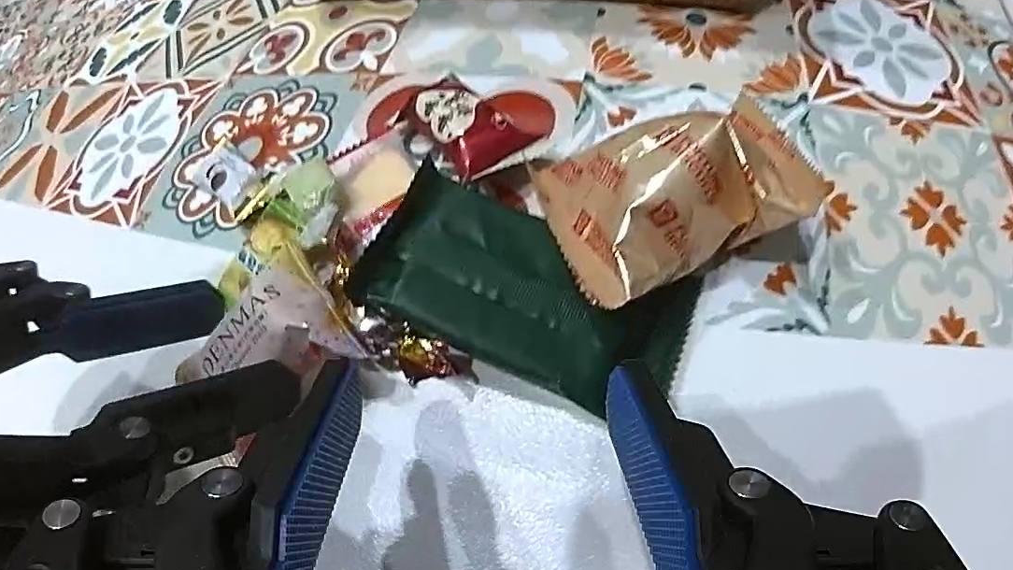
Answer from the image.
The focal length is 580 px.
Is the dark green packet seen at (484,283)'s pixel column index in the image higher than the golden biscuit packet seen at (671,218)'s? No.
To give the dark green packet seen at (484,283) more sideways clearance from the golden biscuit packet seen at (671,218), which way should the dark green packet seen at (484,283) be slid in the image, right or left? Left.
